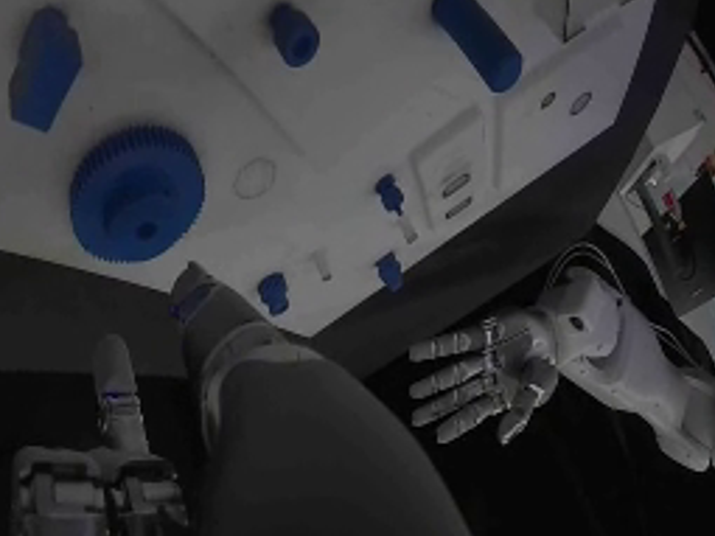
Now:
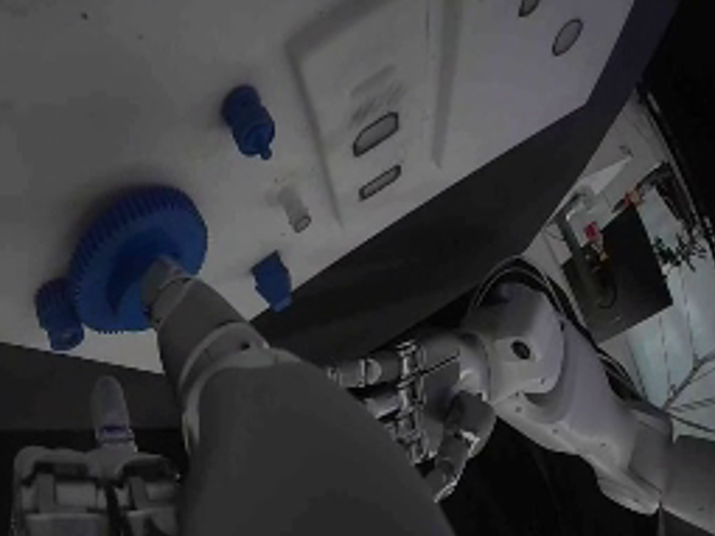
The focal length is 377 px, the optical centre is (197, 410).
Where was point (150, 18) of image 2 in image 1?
[353, 156]
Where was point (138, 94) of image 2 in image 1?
[341, 186]
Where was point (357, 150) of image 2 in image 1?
[445, 195]
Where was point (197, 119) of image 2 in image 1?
[364, 193]
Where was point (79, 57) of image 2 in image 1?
[322, 174]
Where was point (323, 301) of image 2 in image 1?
[420, 281]
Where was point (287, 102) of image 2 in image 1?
[407, 179]
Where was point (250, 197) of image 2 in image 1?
[382, 225]
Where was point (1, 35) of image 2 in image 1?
[295, 167]
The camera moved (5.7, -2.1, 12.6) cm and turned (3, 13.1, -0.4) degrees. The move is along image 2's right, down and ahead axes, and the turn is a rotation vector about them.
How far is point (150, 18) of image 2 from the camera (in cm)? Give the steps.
In image 1: (353, 156)
Lens distortion: too large to triangulate
Depth by eye ≈ 7.8 cm
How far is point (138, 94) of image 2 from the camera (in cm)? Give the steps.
In image 1: (341, 186)
Lens distortion: too large to triangulate
Depth by eye ≈ 9.8 cm
